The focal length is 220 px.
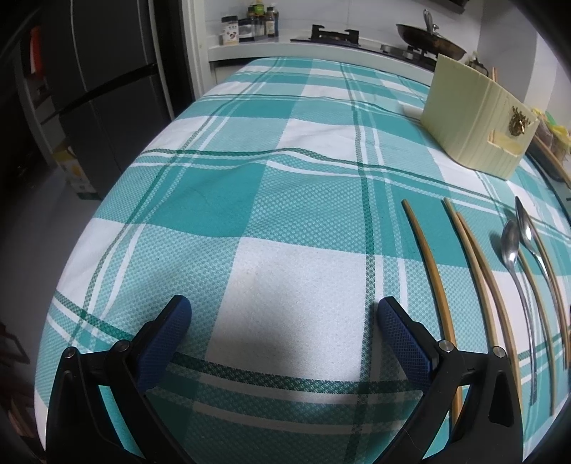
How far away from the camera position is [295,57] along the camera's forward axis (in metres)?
0.49

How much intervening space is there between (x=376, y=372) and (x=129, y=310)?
14.2 centimetres

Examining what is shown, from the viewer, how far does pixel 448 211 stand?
0.15 metres

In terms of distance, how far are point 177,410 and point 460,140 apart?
0.36 m

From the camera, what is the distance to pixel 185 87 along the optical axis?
53.5cm

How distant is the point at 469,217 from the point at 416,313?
12.3cm

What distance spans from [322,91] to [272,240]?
0.995ft

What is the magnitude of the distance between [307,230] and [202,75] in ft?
2.23

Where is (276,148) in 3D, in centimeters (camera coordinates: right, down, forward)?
(-0.7, -8.2, 19.5)

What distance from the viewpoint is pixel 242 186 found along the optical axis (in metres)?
0.16

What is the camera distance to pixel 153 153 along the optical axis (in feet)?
0.65

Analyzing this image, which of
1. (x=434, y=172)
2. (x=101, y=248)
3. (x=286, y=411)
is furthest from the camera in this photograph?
(x=434, y=172)

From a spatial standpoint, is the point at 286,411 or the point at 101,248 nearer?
the point at 286,411

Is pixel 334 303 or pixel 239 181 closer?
pixel 334 303

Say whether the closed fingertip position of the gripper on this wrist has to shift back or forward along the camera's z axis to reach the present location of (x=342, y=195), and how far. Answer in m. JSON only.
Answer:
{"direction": "forward", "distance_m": 0.028}

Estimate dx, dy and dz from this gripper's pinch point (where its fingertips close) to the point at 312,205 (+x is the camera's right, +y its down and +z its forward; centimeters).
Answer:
(2.1, -5.6, 2.2)

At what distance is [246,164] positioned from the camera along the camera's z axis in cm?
17.7

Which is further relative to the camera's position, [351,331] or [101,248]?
[101,248]

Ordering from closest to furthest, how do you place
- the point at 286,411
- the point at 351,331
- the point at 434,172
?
1. the point at 286,411
2. the point at 351,331
3. the point at 434,172

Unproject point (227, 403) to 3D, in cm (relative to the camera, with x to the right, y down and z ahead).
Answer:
(-2.7, 8.0, 8.1)

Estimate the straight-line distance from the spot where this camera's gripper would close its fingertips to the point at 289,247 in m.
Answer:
0.03

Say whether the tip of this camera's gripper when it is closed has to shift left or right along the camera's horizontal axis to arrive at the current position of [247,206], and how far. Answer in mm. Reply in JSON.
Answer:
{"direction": "left", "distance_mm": 25}

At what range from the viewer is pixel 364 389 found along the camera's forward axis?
0.277 feet

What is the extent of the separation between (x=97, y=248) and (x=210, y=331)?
11.6 centimetres

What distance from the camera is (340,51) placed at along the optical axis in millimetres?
454

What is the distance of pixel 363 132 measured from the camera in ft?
0.72

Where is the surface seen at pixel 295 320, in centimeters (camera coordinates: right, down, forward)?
(0.6, 4.3, 10.7)
